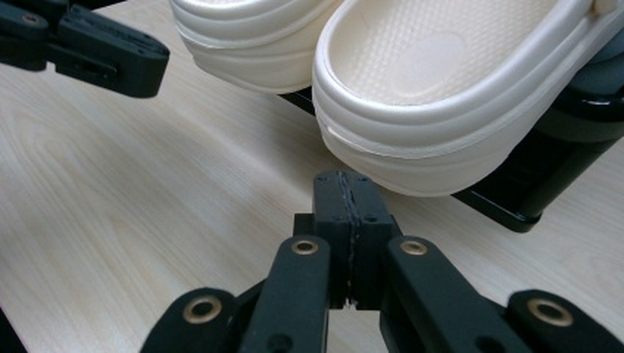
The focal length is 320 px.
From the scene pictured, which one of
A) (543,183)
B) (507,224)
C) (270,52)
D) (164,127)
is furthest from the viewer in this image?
(164,127)

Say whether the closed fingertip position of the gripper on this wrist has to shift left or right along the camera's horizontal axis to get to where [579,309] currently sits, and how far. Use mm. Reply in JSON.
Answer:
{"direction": "right", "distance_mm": 38}

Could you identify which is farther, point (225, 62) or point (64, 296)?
point (64, 296)

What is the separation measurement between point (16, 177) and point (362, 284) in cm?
27.6

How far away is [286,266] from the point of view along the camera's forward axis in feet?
0.21

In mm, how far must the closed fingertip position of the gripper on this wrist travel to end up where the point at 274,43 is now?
81

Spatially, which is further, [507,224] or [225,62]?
[507,224]

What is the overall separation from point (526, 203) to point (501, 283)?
0.184 ft

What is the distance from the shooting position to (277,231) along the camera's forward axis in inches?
8.45

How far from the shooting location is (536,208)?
211 millimetres

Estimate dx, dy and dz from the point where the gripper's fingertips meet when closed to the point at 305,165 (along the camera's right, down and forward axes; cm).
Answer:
(-1.4, -1.5, 14.3)

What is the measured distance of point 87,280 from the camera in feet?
0.61

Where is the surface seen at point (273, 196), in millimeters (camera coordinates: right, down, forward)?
(-28, 15, 233)

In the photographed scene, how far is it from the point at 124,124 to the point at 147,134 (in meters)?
0.03

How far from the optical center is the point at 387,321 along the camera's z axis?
7.4 cm

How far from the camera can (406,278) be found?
0.202 ft

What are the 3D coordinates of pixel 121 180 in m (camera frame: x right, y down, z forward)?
(-0.141, 0.003, 0.236)

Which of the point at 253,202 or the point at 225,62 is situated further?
the point at 253,202

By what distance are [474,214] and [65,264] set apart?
0.27 metres

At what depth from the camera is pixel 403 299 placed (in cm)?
6.3

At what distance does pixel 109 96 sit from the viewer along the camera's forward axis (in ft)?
0.97

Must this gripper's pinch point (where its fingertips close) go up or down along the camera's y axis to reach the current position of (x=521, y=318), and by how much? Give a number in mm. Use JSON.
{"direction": "down", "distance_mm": 18}

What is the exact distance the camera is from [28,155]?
246mm

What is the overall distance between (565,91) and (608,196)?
0.16 m

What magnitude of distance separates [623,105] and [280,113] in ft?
0.75

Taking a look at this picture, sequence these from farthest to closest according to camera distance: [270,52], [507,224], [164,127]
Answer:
1. [164,127]
2. [507,224]
3. [270,52]

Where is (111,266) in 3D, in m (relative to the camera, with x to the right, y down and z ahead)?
(-0.122, 0.055, 0.193)
